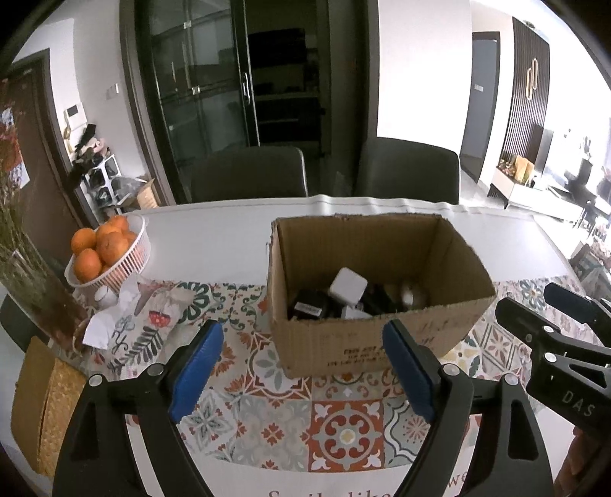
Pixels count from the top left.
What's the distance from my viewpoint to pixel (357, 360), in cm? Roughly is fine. Pixel (357, 360) sits about 24 cm away.
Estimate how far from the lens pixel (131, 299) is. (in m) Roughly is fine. The depth is 0.30 m.
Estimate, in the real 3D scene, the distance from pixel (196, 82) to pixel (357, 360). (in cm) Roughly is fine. roughly 166 cm
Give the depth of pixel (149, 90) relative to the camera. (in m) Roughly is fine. Close to 1.02 m.
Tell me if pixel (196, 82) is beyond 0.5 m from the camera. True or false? true
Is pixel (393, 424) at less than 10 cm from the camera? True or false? false
